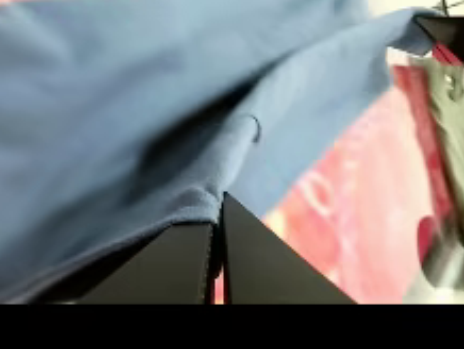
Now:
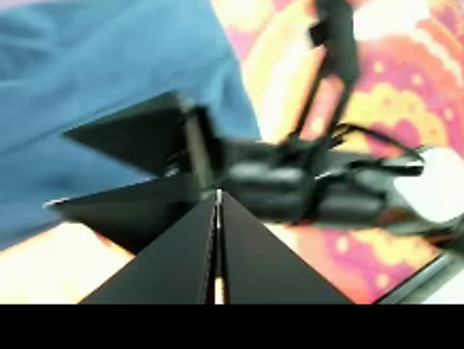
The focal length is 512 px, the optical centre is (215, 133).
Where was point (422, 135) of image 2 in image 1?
[388, 189]
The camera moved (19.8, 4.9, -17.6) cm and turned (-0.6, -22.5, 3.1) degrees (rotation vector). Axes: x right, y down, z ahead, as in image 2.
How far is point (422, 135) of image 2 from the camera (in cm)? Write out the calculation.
In image 1: (388, 189)
Lens distortion: small
Without the rotation = (388, 189) rotated by (0.6, 22.5, -3.1) degrees = (666, 179)
Parallax in x = 666 − 422 = 244 px
Pixels from centre = 666 − 215 = 451 px
Depth = (focal length × move right − pixels from centre × move ahead) / parallax = (512 × 19.8 − 451 × (-17.6)) / 244 = (10137.6 − (-7937.6)) / 244 = 18075.2 / 244 = 74.1 cm
